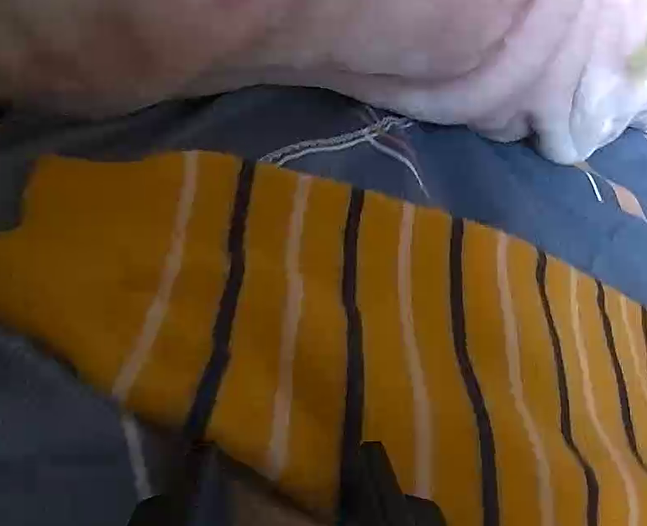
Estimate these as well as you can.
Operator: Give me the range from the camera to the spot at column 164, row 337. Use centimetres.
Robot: 12.6 centimetres
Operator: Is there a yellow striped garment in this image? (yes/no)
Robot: Yes
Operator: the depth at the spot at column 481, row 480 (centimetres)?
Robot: 12.7 centimetres
